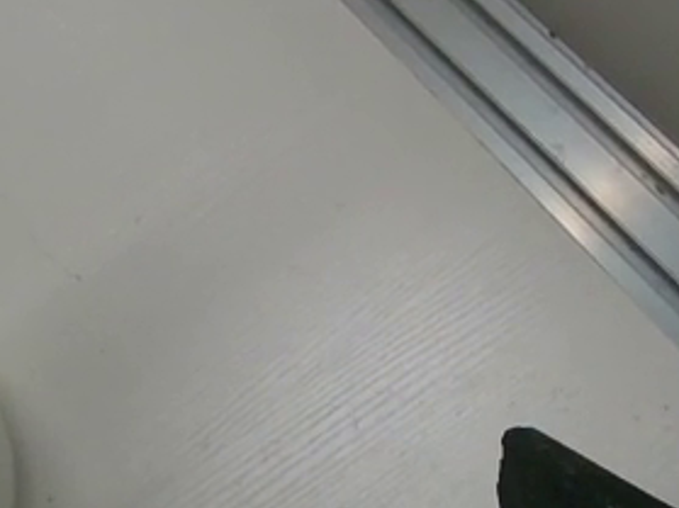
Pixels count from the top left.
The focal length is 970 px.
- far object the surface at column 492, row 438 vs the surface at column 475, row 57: The surface at column 475, row 57
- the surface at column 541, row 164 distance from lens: 43.8 cm
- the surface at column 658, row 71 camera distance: 43.7 cm
